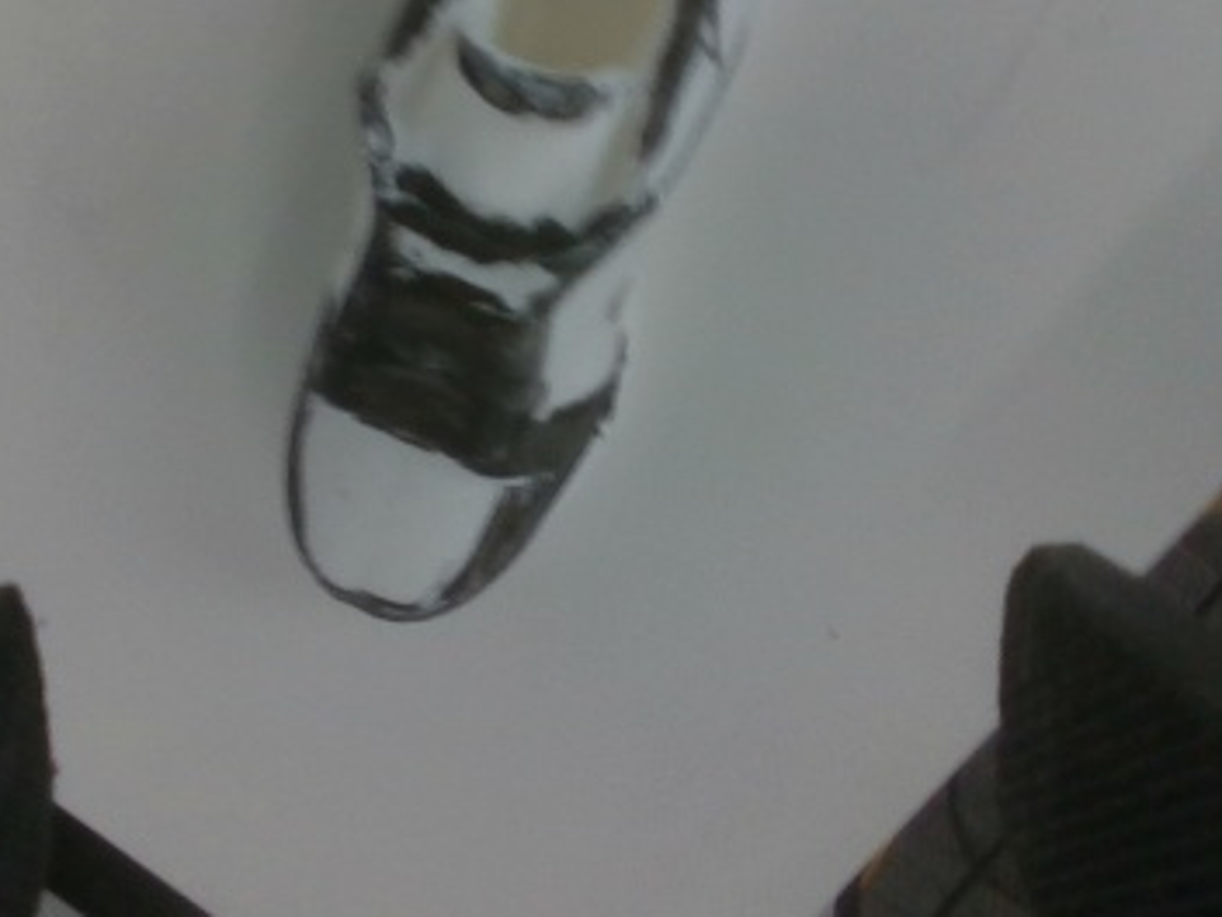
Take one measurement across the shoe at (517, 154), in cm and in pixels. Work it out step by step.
Physical size ≈ 4.6 cm
Endpoints: (361, 99), (655, 204)
Size in the image = sqrt((655 - 361)^2 + (204 - 99)^2) = 312 px
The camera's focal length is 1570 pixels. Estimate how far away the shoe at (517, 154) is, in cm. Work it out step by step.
Distance = focal length * physical size / size in the image = 1570 * 4.6 / 312 = 23.1 cm
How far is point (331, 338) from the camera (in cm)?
26.1
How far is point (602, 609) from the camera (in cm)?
31.4
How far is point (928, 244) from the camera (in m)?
0.279
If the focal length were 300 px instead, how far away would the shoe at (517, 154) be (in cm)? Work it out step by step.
Distance = focal length * physical size / size in the image = 300 * 4.6 / 312 = 4.4 cm
